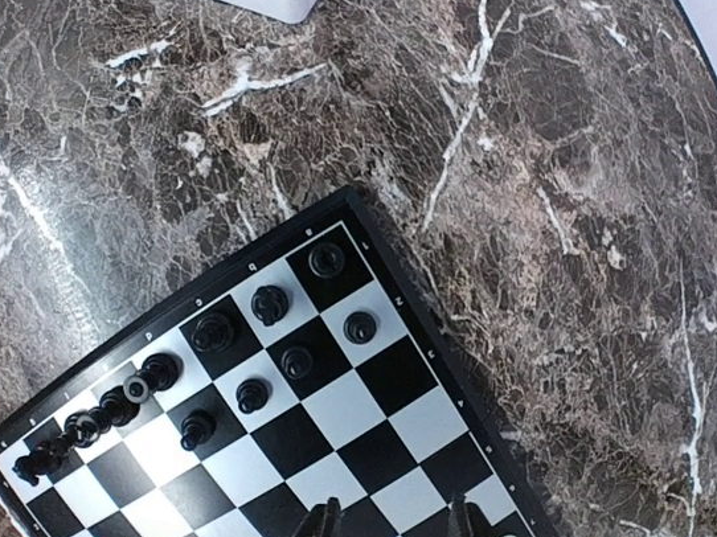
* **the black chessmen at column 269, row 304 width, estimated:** 1.7 cm.
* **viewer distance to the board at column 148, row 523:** 20.4 cm.
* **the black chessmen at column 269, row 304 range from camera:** 20.0 cm.
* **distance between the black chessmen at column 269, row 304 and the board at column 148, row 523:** 14.5 cm.
